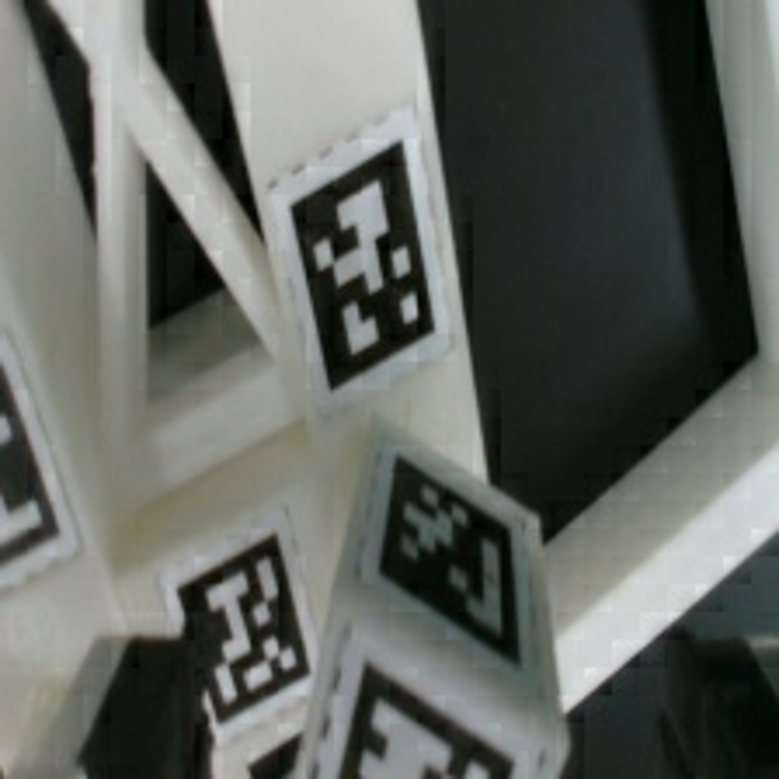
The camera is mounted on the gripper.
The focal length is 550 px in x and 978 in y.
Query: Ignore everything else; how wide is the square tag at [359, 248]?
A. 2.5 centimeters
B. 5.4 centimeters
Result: A. 2.5 centimeters
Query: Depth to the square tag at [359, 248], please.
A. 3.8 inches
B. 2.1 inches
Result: A. 3.8 inches
